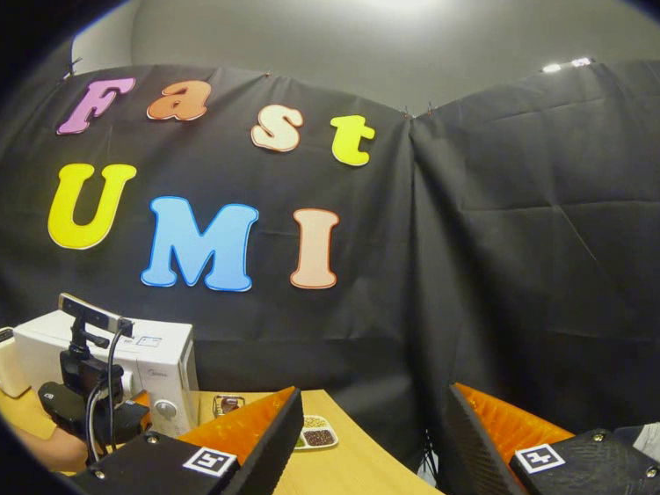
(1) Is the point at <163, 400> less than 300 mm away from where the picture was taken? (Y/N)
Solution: N.
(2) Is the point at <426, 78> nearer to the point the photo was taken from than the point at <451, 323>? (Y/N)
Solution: N.
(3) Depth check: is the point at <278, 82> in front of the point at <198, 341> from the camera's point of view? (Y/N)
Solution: N.
